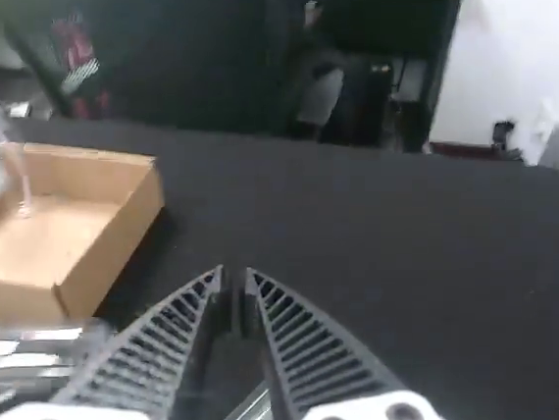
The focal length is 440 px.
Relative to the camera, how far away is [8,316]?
0.30 metres

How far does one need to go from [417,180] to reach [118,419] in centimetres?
36.9

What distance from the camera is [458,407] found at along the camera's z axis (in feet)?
0.80

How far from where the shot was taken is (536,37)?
1349 millimetres

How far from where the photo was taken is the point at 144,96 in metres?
0.68

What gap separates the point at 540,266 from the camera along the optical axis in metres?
0.32

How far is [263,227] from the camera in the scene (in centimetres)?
36.1

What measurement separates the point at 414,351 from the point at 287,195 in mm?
174

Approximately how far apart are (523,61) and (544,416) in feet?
4.74

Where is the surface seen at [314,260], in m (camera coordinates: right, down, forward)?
(0.026, 0.038, 0.331)

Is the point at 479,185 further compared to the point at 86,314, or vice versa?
the point at 479,185

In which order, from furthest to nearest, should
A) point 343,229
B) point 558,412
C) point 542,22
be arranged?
point 542,22
point 343,229
point 558,412

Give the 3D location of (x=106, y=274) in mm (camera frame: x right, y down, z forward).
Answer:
(-120, 44, 307)

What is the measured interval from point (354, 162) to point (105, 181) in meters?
0.23

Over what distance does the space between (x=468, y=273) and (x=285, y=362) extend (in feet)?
0.86

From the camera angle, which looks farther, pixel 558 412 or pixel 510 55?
pixel 510 55

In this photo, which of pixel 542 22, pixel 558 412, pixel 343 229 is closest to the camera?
pixel 558 412

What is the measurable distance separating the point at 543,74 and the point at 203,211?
140.8cm

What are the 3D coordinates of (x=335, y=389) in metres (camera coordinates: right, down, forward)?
(0.011, 0.035, 0.087)

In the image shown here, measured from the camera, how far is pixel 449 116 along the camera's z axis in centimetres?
159.7

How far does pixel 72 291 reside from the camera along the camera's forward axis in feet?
0.91

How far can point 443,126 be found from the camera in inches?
63.74

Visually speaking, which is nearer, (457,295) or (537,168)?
(457,295)
